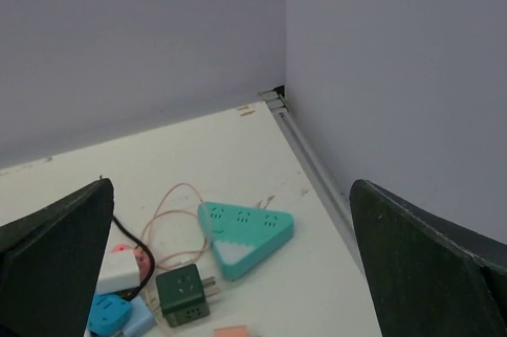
Query: fingertips to the white adapter at (119, 272) under 60 cm? Yes or no?
Result: yes
